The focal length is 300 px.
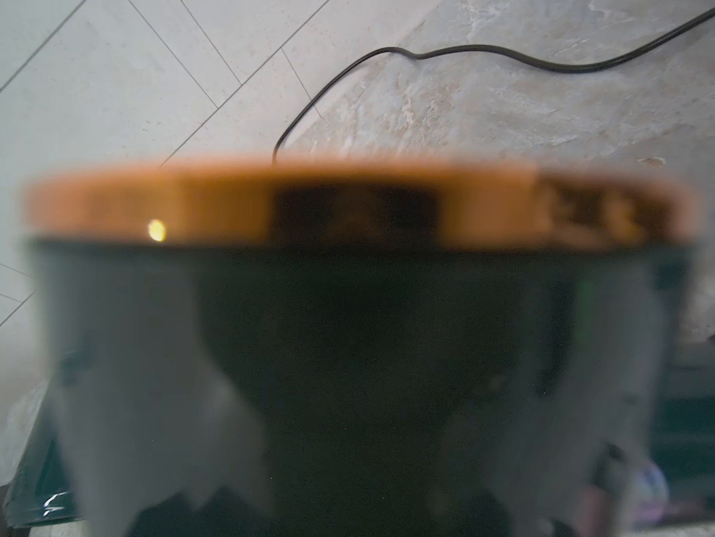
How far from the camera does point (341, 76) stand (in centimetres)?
36.6

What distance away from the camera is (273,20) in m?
0.343

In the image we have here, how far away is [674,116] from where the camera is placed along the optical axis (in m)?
0.177

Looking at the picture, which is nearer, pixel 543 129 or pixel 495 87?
pixel 543 129

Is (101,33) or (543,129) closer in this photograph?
(543,129)

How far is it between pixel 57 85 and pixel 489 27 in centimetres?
42.1

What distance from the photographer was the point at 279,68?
1.215 feet

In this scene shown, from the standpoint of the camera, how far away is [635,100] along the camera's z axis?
19.2 cm

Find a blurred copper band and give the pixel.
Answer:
(352, 209)

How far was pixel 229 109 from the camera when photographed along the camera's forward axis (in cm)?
37.3

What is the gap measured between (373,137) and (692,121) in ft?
0.683

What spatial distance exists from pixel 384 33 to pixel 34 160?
0.415 metres

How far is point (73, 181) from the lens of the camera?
1.139 feet

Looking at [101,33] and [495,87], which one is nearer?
[495,87]

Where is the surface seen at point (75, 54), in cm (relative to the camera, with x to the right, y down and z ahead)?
(-27.3, -19.3, 29.2)

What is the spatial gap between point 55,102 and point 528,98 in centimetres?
44.2

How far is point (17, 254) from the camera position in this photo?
350 millimetres

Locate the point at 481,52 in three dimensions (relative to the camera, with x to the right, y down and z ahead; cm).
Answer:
(11.0, -17.8, 27.6)
